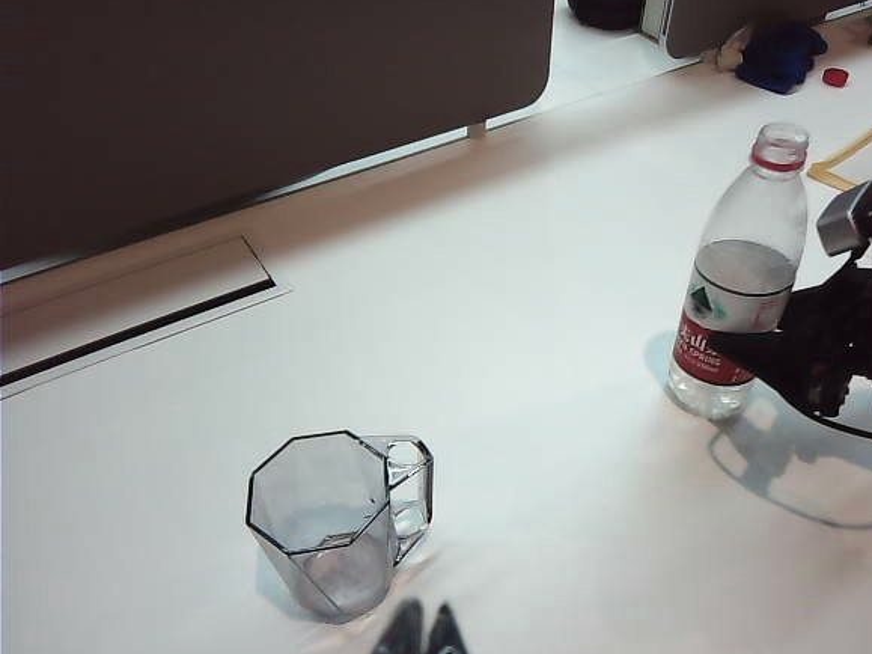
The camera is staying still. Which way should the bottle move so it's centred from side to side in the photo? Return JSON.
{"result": "left"}

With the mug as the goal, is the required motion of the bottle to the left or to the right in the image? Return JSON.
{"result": "left"}

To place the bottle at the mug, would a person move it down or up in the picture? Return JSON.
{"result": "down"}

